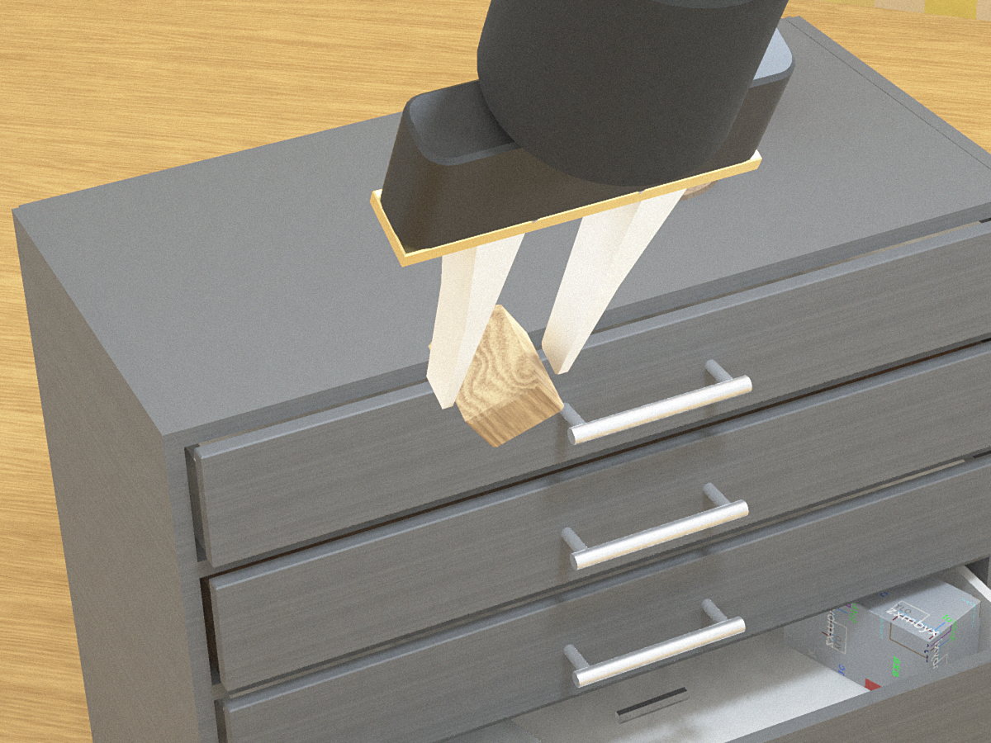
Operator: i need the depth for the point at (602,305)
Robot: Estimated at 794 millimeters.
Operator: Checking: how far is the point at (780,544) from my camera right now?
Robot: It's 1762 millimeters away.
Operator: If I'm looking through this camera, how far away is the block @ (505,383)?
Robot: Its depth is about 808 millimeters.
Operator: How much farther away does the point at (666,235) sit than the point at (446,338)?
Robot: The gap is 897 millimeters.
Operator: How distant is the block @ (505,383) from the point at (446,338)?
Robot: Approximately 31 millimeters.
